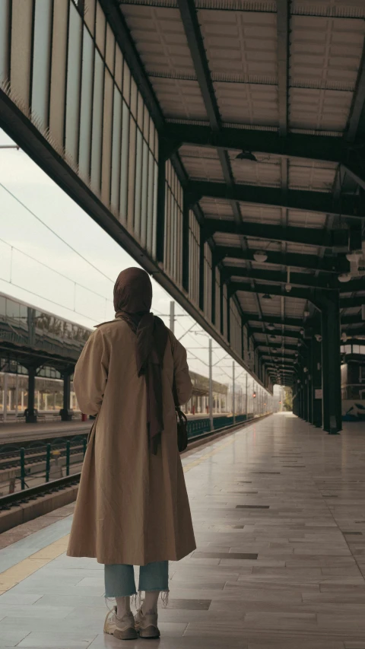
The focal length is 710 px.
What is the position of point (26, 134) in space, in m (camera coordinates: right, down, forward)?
(-2.09, -2.54, 9.45)

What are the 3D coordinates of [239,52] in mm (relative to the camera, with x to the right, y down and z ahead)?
(1107, -5236, 13617)

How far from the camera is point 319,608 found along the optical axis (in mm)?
3980

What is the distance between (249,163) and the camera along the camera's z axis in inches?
656

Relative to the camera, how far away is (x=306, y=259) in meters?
28.2

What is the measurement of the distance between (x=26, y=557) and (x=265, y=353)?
70116mm

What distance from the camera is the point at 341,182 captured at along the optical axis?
19.3 m

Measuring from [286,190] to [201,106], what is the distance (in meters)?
4.79

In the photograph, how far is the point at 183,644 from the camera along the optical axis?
3.35 meters

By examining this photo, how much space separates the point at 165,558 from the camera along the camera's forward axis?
11.4 ft

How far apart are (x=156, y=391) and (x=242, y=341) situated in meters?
44.8

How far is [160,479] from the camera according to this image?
3549 mm

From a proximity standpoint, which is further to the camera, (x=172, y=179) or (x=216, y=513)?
(x=172, y=179)

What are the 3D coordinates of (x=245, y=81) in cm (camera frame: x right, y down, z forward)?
(133, -507, 1475)

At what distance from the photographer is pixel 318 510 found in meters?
8.02

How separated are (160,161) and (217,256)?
12.3 m

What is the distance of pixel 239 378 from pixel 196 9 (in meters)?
63.6

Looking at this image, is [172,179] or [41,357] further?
[41,357]

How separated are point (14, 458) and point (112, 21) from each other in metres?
12.3

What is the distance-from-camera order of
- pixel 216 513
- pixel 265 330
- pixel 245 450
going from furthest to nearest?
pixel 265 330, pixel 245 450, pixel 216 513

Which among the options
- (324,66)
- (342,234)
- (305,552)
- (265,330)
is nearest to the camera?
(305,552)

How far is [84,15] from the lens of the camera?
11.3 meters

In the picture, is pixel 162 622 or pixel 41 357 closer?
pixel 162 622
